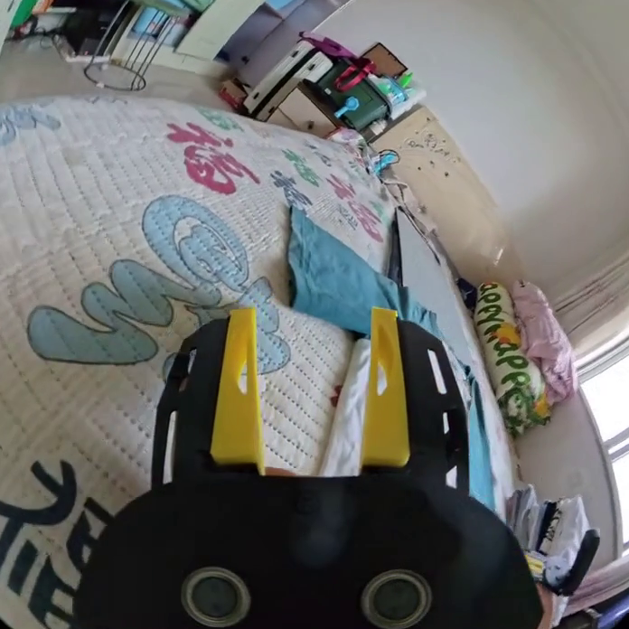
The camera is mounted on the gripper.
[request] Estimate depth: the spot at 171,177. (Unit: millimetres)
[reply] ~193 millimetres
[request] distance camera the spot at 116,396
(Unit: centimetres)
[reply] ~10.1 centimetres
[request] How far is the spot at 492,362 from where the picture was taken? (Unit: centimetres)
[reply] ~149.0 centimetres
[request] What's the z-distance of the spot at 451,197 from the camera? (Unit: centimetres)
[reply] ~206.0 centimetres
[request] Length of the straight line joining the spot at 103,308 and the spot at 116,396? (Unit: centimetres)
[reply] ~4.9 centimetres
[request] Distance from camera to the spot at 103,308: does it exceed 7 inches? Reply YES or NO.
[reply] NO
